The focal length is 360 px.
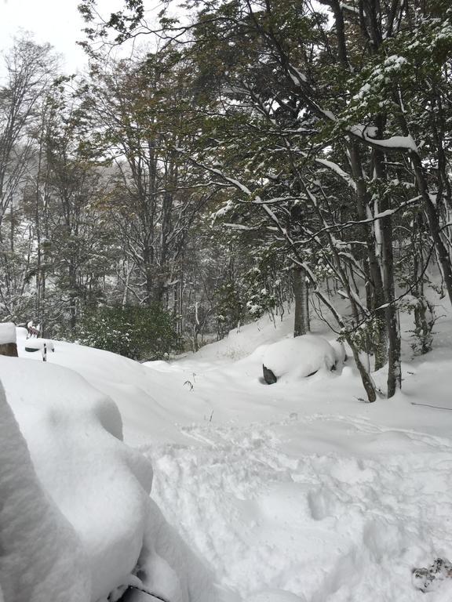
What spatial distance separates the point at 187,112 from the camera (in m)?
5.44

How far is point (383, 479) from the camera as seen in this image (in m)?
3.05

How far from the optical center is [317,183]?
22.7 ft

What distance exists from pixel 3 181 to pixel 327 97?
15932 mm

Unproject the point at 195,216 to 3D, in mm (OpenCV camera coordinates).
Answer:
(-1153, -3220, 13734)

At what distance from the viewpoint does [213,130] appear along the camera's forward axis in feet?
16.5

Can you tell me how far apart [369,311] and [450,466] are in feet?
8.16

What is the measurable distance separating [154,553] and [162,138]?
21.7ft

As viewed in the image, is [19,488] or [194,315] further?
[194,315]

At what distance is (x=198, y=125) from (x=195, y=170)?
187 centimetres

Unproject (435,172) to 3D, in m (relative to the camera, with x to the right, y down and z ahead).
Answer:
(3.24, -1.98, 5.56)

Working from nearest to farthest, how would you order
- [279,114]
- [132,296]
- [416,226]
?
1. [416,226]
2. [279,114]
3. [132,296]

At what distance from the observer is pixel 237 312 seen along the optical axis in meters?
7.96

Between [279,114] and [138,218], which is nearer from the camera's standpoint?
[279,114]

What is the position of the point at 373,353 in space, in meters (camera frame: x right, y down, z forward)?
(3.49, 1.24, 8.54)

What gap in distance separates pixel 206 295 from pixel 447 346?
59.6 ft

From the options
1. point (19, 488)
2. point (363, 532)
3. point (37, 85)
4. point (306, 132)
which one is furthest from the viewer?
point (37, 85)

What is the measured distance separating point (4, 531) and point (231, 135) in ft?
17.0

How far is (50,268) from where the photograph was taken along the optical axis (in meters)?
14.9

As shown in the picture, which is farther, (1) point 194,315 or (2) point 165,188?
(1) point 194,315

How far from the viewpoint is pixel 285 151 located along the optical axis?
555cm

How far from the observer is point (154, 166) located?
1243 cm

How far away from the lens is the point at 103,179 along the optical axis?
59.3 ft
